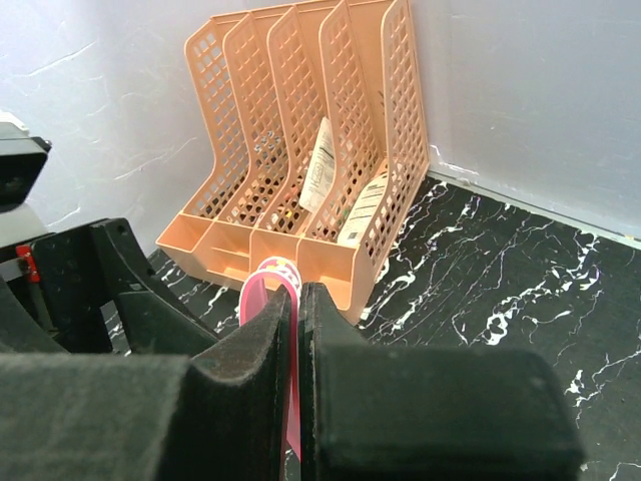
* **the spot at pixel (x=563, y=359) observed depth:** 410mm
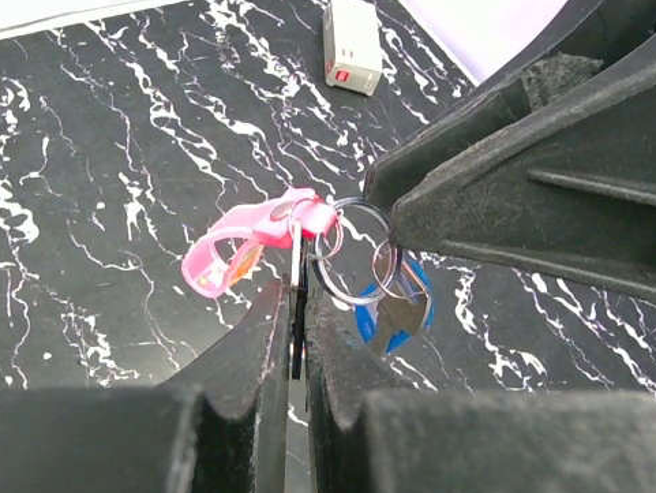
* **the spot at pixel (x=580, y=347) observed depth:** 531mm
